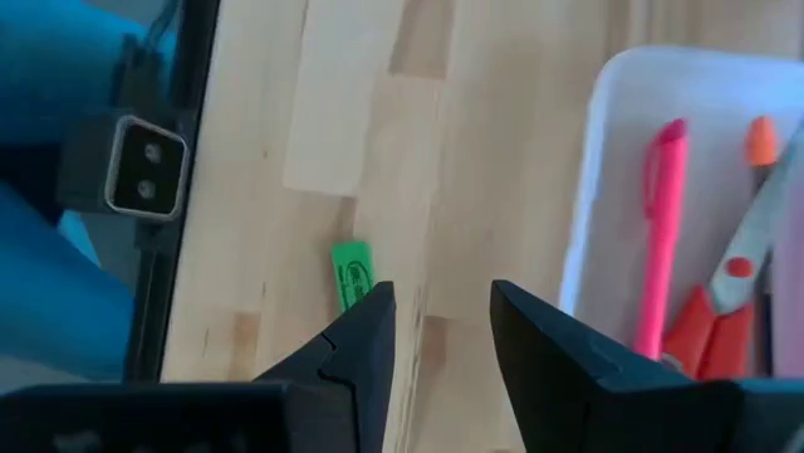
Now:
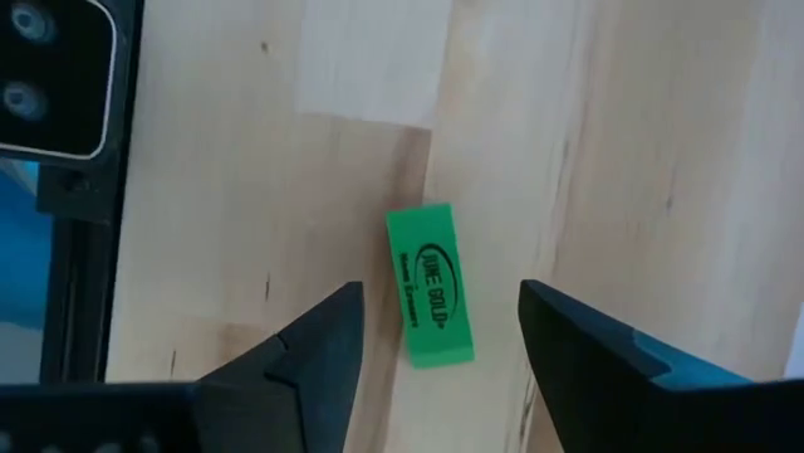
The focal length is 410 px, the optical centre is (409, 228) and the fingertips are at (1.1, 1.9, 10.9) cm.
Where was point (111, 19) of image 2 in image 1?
[185, 145]
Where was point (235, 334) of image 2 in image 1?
[244, 317]
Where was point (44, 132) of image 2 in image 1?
[148, 203]
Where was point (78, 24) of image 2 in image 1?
[170, 150]
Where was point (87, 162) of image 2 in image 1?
[166, 218]
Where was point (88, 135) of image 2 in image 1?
[169, 204]
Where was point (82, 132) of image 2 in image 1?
[166, 203]
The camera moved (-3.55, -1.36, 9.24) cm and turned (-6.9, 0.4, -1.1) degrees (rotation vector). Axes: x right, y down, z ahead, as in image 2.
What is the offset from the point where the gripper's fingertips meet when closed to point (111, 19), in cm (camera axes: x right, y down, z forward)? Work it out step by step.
In image 1: (185, 145)
Lens distortion: small
Without the rotation = (185, 145) rotated by (6.9, -0.4, 1.1) degrees = (176, 87)
Disparity in y = 87 - 19 = 68 px
Pixels from centre = 87 - 228 = -141 px
Depth = (focal length × move down - pixels from centre × move ahead) / disparity = (410 × (-1.36) - (-141) × 9.24) / 68 = (-557.6 - (-1302.84)) / 68 = 745.24 / 68 = 11.0 cm
Right of the camera ≈ -8.2 cm
Down from the camera ≈ -5.7 cm
From the fingertips = (right, down, depth) - fingertips = (-8.2, -5.7, 11.0) - (1.1, 1.9, 10.9) = (-9.3, -7.6, 0.1) cm
Between the fingers? no
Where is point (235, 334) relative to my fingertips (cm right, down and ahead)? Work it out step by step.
In image 1: (244, 317)
Lens distortion: small
Without the rotation = (244, 317) rotated by (6.9, -0.4, 1.1) degrees = (242, 263)
Disparity in y = 263 - 334 = -71 px
Pixels from centre = 263 - 228 = 35 px
Depth = (focal length × move down - pixels from centre × move ahead) / disparity = (410 × (-1.36) - 35 × 9.24) / (-71) = (-557.6 - 323.4) / (-71) = -881 / (-71) = 12.4 cm
Right of the camera = (x - centre x) × depth / focal length = (235 - 409) × 12.4 / 410 = -5.3 cm
Down from the camera = (y - centre y) × depth / focal length = (334 - 228) × 12.4 / 410 = 3.2 cm
From the fingertips = (right, down, depth) - fingertips = (-5.3, 3.2, 12.4) - (1.1, 1.9, 10.9) = (-6.4, 1.3, 1.5) cm
Between the fingers? no
